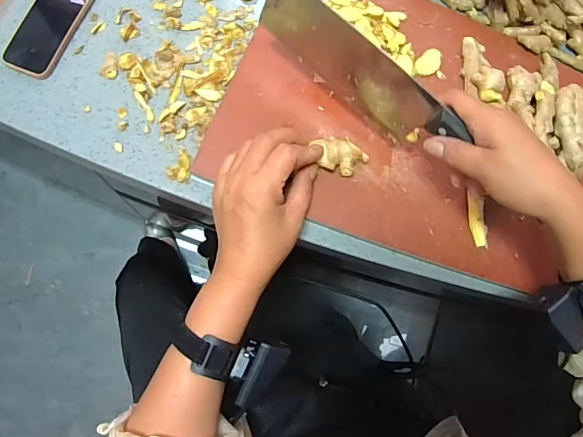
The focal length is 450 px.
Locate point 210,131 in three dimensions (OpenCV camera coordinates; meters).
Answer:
(-0.079, -0.083, 0.424)

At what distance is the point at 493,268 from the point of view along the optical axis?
1.383 ft

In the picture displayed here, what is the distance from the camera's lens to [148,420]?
13.48 inches

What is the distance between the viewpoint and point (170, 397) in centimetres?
34.7

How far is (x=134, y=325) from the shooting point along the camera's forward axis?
649 mm

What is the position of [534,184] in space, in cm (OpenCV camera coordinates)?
(17.6, -1.7, 29.0)

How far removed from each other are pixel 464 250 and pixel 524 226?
0.261 feet

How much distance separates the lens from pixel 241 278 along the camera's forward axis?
0.381m

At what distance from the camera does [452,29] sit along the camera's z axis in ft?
1.543

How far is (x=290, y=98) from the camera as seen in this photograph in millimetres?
434

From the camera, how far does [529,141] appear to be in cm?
29.7

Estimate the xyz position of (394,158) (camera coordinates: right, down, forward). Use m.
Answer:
(0.103, -0.058, 0.435)

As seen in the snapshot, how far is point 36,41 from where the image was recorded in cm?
41.5

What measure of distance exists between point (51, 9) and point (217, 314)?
15.32 inches
